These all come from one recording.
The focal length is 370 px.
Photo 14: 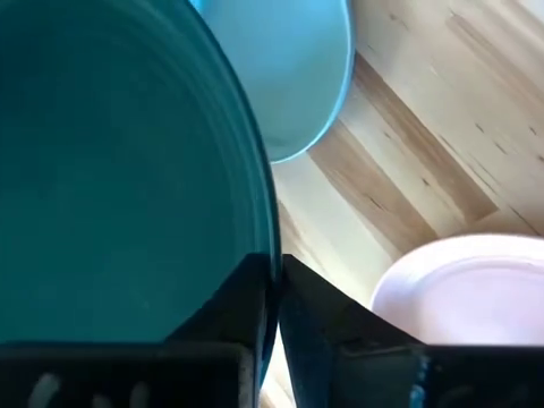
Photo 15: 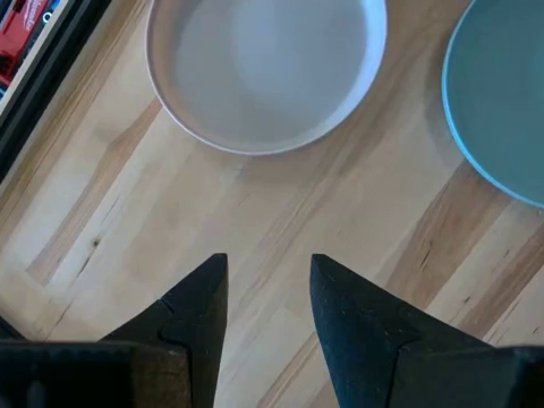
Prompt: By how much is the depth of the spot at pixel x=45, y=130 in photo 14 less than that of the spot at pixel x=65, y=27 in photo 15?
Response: 6.4 in

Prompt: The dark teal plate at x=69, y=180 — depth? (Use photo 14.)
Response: 5.6 in

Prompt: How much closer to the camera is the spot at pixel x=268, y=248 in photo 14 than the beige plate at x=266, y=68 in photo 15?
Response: 7.8 in

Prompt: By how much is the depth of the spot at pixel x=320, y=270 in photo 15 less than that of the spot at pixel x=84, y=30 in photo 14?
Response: 1.0 in

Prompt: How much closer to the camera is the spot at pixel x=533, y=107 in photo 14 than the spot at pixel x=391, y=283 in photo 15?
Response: 2.6 in

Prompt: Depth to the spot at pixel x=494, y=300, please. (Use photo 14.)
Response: 10.7 in

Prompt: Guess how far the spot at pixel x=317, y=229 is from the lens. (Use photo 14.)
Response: 13.7 in

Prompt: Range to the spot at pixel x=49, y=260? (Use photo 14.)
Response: 5.9 in

